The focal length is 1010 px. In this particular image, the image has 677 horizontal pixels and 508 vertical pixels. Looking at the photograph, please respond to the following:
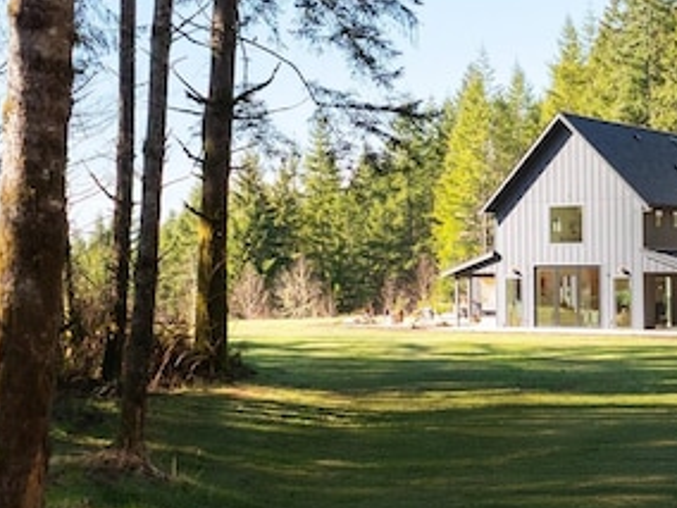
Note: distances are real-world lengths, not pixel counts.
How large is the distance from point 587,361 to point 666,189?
1524 cm

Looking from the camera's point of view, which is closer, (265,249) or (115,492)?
(115,492)

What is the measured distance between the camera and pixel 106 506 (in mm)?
7870

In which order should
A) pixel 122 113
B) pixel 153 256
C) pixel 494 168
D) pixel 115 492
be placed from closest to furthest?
pixel 115 492 < pixel 153 256 < pixel 122 113 < pixel 494 168

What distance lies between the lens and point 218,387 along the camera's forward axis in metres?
15.0

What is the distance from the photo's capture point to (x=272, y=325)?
1663 inches

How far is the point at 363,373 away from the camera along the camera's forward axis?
62.6ft

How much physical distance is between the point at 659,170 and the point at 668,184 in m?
0.77

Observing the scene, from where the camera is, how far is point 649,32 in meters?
55.9

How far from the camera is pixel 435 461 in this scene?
35.2ft

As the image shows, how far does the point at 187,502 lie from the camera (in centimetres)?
842

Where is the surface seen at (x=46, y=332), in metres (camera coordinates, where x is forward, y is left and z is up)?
(5.39, 1.48, -0.40)

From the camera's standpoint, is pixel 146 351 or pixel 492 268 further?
pixel 492 268

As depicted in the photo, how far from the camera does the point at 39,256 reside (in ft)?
17.7

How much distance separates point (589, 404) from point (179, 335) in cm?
619

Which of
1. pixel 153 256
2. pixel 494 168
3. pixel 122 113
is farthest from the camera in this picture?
pixel 494 168

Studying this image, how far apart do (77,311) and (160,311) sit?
13.1 feet

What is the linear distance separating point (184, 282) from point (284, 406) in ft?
54.0

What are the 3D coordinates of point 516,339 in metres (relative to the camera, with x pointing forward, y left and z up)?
(31.05, -5.52, -2.66)

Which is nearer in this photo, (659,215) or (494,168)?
(659,215)

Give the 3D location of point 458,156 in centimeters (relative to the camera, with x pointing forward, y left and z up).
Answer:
(5954, -721, 583)

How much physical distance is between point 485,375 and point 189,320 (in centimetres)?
581

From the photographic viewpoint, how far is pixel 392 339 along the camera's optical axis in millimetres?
30811
